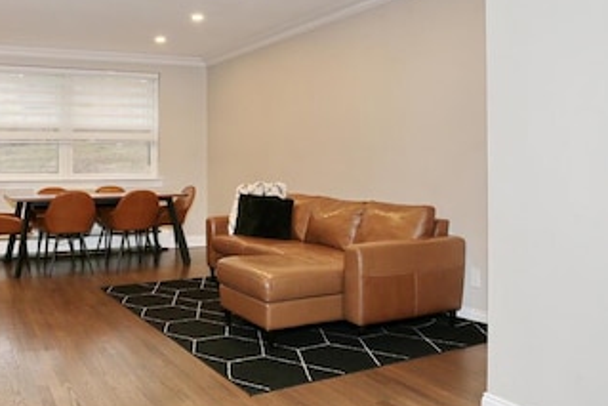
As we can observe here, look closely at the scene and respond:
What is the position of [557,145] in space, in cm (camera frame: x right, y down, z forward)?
(98, -23, 246)

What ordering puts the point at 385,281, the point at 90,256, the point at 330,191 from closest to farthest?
the point at 385,281 < the point at 330,191 < the point at 90,256

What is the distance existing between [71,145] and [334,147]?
145 inches

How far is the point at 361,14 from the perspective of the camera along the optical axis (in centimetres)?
539

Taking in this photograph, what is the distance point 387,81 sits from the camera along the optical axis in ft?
16.8

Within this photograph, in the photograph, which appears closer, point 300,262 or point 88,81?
point 300,262

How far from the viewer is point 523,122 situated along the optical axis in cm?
258

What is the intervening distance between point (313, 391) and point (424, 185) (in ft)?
7.27

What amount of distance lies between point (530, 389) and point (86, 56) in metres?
6.50

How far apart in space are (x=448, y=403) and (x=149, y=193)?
14.1 ft

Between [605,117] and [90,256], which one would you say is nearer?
[605,117]

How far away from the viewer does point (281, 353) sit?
369 cm

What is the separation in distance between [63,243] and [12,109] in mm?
1798

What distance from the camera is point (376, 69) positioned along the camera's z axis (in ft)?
17.2

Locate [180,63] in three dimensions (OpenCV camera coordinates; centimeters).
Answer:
(-172, -193, 803)

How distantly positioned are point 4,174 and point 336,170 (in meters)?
4.21

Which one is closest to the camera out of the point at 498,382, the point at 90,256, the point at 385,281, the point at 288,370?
the point at 498,382

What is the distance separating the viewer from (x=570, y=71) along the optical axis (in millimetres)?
2393

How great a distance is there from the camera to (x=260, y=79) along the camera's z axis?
6985 mm

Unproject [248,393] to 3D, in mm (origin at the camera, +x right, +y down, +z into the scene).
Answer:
(-290, 953, 3061)

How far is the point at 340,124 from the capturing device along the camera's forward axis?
5721 millimetres

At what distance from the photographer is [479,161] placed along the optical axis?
14.3 feet

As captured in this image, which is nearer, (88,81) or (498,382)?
(498,382)
